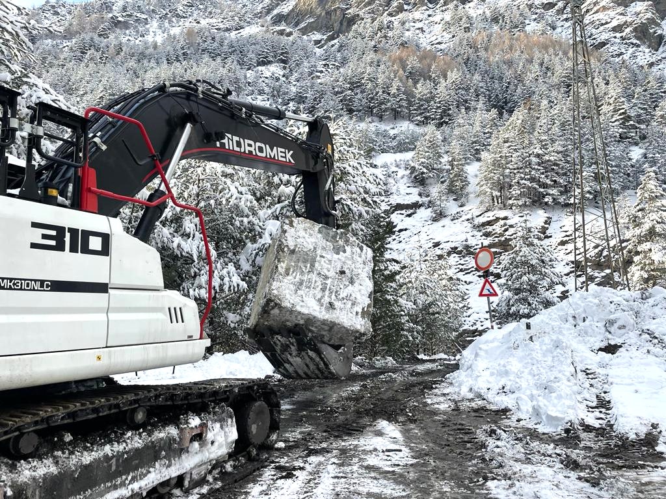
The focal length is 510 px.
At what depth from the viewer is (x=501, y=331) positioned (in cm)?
1321

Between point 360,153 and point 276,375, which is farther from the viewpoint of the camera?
point 360,153

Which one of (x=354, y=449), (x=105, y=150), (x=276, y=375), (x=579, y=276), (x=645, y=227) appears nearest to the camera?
(x=105, y=150)

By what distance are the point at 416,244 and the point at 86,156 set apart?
71220 millimetres

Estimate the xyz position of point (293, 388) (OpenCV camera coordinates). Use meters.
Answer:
(-0.90, 3.13, 11.48)

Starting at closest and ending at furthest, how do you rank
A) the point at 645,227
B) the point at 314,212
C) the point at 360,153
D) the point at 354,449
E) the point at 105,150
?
1. the point at 105,150
2. the point at 354,449
3. the point at 314,212
4. the point at 360,153
5. the point at 645,227

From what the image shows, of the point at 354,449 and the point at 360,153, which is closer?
the point at 354,449

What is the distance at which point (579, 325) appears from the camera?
1024cm

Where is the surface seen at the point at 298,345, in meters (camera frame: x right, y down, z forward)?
(-0.49, 1.35, 7.17)

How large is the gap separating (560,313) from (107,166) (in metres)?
9.74

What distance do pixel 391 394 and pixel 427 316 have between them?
79.0 feet

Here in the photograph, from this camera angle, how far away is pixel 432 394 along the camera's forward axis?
1073 centimetres

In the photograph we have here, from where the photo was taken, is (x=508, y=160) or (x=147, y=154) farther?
(x=508, y=160)

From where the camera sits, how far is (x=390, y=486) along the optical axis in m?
4.79

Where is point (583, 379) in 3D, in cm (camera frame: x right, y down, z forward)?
(408, 211, 829)

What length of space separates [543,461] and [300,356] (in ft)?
11.0

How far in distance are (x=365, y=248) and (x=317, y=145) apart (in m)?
1.87

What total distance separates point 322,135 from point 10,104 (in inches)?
213

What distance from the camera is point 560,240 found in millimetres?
64000

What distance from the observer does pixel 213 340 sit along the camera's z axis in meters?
17.3

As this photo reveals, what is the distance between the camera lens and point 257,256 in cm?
1631

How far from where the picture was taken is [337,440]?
6594 mm

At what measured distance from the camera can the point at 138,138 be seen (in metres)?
5.40
